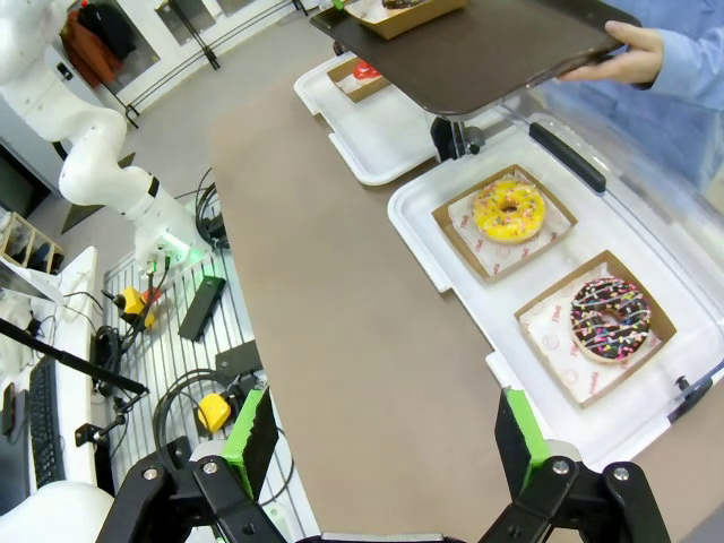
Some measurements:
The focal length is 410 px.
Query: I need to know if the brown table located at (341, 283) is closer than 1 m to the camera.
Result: yes
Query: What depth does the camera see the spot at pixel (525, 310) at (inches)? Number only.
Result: 17.4
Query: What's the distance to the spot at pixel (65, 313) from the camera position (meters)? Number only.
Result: 0.978
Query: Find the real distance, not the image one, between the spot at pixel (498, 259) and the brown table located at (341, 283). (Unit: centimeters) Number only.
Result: 21.5
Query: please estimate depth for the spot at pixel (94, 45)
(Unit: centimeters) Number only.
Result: 294.4
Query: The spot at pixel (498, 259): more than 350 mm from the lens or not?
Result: yes
